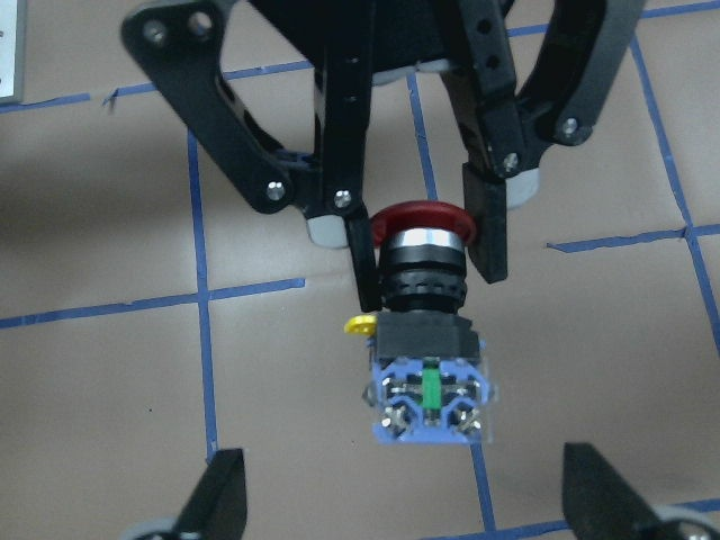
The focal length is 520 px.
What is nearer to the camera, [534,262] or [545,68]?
[545,68]

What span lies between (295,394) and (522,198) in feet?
1.189

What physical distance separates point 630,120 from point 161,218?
0.489 metres

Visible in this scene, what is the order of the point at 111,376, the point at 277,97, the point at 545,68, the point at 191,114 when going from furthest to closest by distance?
the point at 277,97
the point at 111,376
the point at 545,68
the point at 191,114

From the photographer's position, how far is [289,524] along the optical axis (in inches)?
18.22

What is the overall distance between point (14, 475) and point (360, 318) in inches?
19.23

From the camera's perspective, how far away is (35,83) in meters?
0.578

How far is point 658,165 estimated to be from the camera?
52.0cm

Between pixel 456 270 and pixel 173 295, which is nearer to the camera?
pixel 456 270

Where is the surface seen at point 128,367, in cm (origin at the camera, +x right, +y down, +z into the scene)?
(-22.4, 9.3, 50.2)

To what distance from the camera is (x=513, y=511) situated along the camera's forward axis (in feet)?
1.494

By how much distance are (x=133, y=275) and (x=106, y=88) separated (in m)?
0.217

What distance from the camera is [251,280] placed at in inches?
20.30

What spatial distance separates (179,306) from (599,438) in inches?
16.11

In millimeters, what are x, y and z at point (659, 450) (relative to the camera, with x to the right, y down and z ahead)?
(263, 159, 460)

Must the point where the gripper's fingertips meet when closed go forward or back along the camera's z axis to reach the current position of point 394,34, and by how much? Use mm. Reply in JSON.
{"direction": "back", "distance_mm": 20}

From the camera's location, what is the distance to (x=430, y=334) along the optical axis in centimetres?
15.4

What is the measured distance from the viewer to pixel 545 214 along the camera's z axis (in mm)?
515

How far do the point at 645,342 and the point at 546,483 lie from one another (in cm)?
15.8

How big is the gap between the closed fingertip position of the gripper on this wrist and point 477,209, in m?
0.085

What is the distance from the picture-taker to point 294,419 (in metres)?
0.483

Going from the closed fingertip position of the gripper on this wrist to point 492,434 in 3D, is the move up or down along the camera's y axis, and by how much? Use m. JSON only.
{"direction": "down", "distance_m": 0.091}

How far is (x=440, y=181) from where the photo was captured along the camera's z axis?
52.9cm

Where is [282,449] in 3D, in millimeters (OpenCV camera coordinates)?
(-73, 164, 478)

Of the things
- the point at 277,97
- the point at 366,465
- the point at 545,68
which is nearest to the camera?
the point at 545,68

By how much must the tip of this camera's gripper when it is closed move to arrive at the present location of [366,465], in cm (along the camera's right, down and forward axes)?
(-0.8, 11.8, 31.1)

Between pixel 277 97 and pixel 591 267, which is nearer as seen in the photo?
pixel 591 267
